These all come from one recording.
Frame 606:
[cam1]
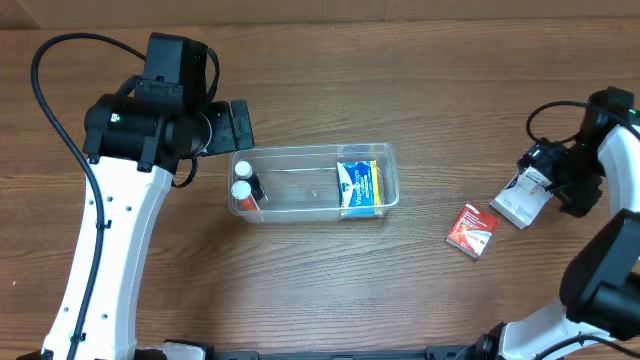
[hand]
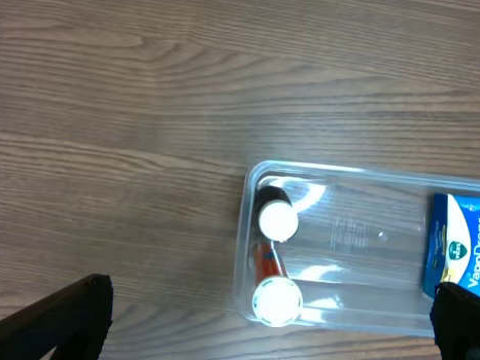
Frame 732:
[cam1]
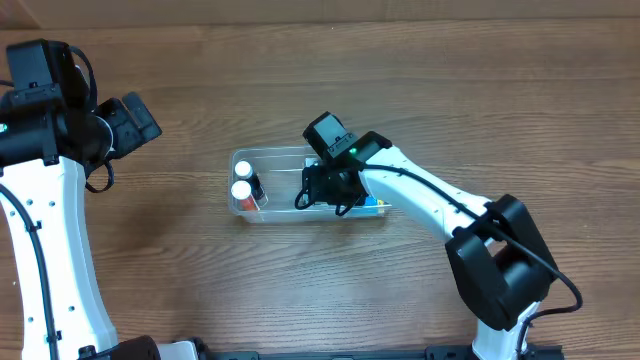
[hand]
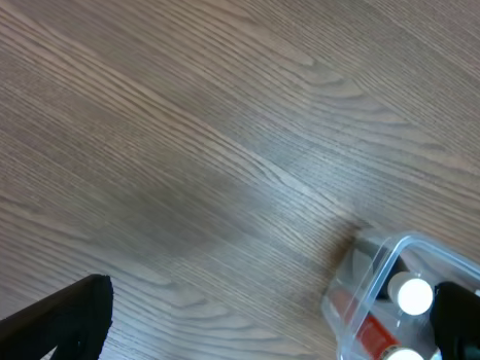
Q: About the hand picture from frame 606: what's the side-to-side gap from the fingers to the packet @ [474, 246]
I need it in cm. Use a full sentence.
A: In the left-right direction, the packet @ [474, 246] is displaced from the claw by 20.3 cm right.
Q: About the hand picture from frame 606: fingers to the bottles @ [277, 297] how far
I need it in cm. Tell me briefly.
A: Distance from the fingertips to the bottles @ [277, 297]: 8.9 cm.
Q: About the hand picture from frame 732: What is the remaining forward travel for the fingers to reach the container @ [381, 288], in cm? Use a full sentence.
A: The forward offset of the container @ [381, 288] from the gripper's fingertips along the gripper's axis is 14.3 cm.
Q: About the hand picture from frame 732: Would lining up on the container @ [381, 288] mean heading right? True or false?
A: True
